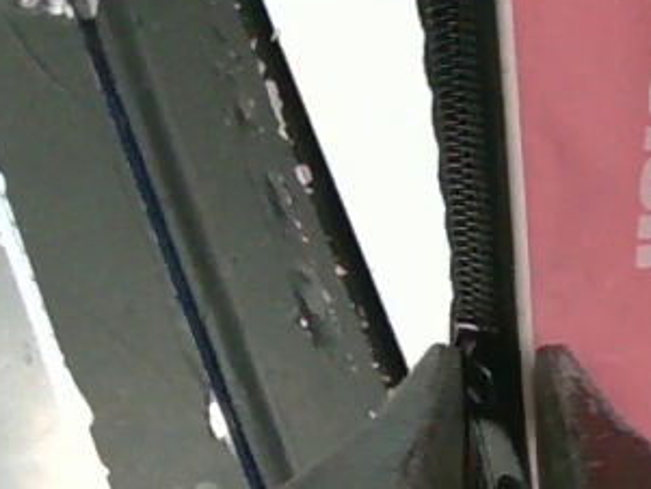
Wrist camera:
Check: the surface at (457, 438) nearer than 0.05 meters to camera? Yes or no? Answer: no
Which is closer: the surface at (143, 241), the surface at (546, 163)? Answer: the surface at (546, 163)
Compute the depth of the surface at (113, 61) in camera coordinates. [meters] Answer: 0.333 meters
Find the depth of the surface at (167, 184). [meters] Answer: 0.324 meters
Say the depth of the surface at (344, 161). [meters] Answer: 0.291 meters
